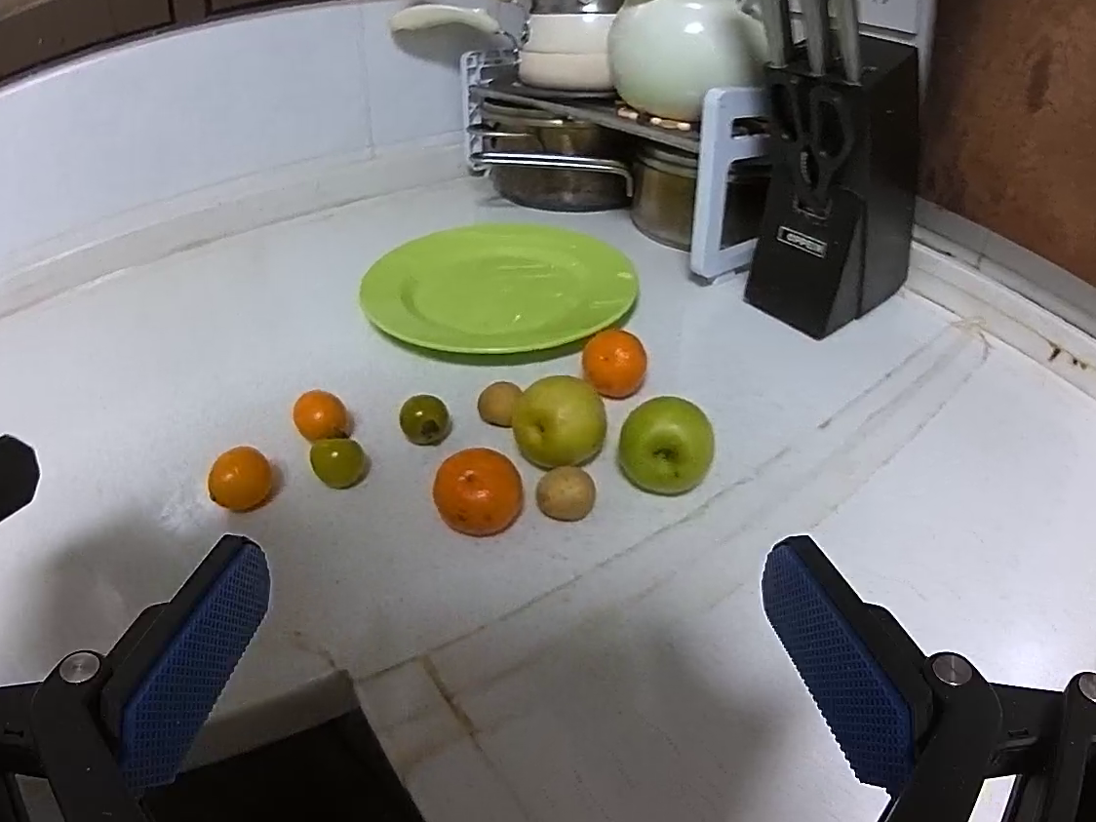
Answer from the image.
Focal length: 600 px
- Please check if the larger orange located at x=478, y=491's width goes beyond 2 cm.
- Yes.
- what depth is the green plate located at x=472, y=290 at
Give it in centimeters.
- The green plate located at x=472, y=290 sits about 49.2 cm away.
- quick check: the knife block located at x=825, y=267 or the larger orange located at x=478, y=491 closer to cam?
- The larger orange is closer.
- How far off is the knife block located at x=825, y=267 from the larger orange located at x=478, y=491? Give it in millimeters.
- Around 308 mm.
